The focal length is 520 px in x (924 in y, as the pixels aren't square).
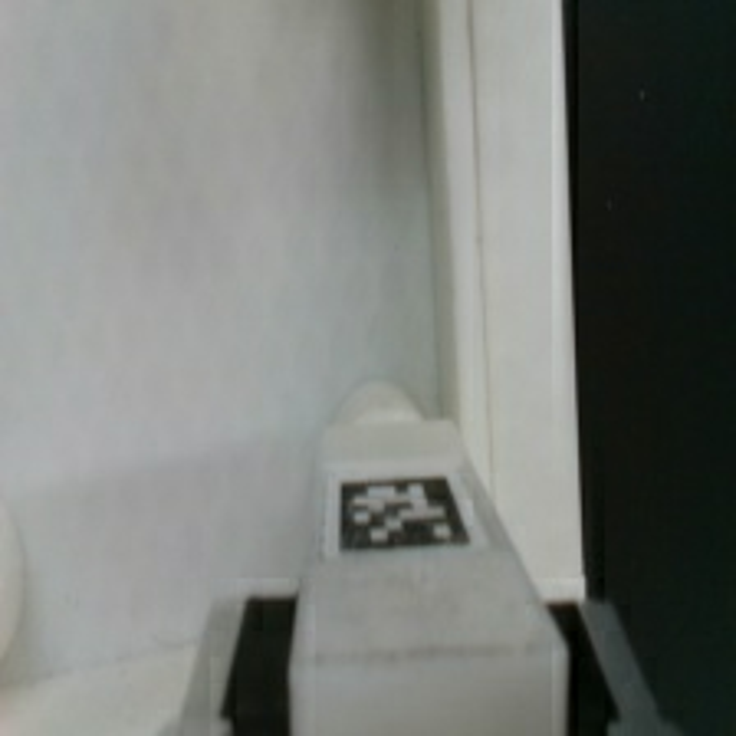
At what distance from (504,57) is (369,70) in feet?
0.128

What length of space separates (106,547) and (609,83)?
158 mm

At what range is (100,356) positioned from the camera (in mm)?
141

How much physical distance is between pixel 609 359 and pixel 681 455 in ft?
0.092

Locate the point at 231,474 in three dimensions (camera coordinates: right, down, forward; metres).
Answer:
(-0.040, 0.018, 0.146)

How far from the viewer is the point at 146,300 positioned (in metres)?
0.141

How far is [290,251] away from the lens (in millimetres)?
143

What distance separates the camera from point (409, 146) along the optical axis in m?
0.143

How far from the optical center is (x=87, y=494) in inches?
5.65

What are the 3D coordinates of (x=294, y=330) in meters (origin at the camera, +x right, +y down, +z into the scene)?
(-0.022, -0.005, 0.144)

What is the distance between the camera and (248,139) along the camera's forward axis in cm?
14.0

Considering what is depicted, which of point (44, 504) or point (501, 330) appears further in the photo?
point (44, 504)

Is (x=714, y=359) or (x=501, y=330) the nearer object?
(x=501, y=330)

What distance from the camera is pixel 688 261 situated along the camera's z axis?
15.1 cm

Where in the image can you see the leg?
(402, 547)

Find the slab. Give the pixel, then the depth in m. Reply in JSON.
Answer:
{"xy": [198, 294], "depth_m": 0.142}

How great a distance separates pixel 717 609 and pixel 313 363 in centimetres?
13.0

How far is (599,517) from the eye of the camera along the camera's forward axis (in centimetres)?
15.4
